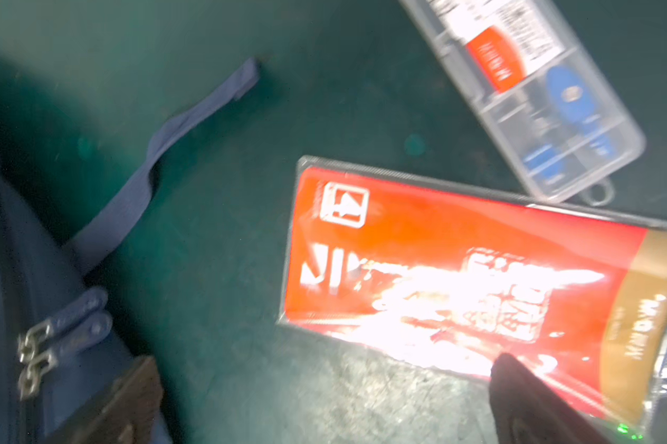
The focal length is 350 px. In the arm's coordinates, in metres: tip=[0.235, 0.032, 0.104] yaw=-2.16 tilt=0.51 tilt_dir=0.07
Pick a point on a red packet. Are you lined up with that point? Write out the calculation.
Red packet: pixel (475, 272)
Spot straight below the gripper: (369, 269)
Gap right in the picture ≈ 0.048 m
Gap up in the picture ≈ 0.003 m
Picture right, in the arm's axes = (cos(yaw), sin(yaw)) = (cos(-2.16), sin(-2.16)) = (-0.556, -0.831)
Picture up, in the arm's axes = (-sin(yaw), cos(yaw)) = (0.831, -0.556)
Move = gap right × picture right + gap up × picture up = 0.048 × (-0.556, -0.831) + 0.003 × (0.831, -0.556) = (-0.024, -0.042) m
Target = tip + move = (0.235, 0.032) + (-0.024, -0.042) = (0.211, -0.010) m
Distance to move = √((-0.024)² + (-0.042)²) = 0.048 m
Lined up (within 0.02 m)? 0.048 ≥ 0.02, so no
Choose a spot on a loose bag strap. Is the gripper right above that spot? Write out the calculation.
Loose bag strap: pixel (136, 193)
Spot straight below the gripper: (369, 269)
Gap right in the picture ≈ -0.149 m
Gap up in the picture ≈ 0.030 m
Picture right, in the arm's axes = (cos(yaw), sin(yaw)) = (cos(-2.16), sin(-2.16)) = (-0.556, -0.831)
Picture up, in the arm's axes = (-sin(yaw), cos(yaw)) = (0.831, -0.556)
Move = gap right × picture right + gap up × picture up = -0.149 × (-0.556, -0.831) + 0.030 × (0.831, -0.556) = (0.108, 0.107) m
Target = tip + move = (0.235, 0.032) + (0.108, 0.107) = (0.343, 0.139) m
Distance to move = √(0.108² + 0.107²) = 0.152 m
Lined up (within 0.02 m)? 0.152 ≥ 0.02, so no
